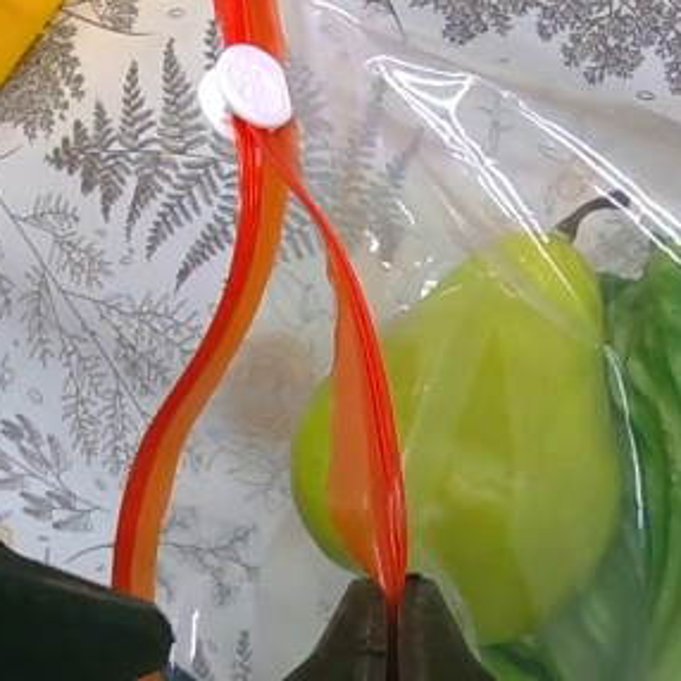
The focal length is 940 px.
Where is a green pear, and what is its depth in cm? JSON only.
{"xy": [496, 358], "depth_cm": 19.6}
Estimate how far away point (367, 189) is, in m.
0.327
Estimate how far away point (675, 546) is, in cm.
19.1
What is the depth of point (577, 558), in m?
0.192
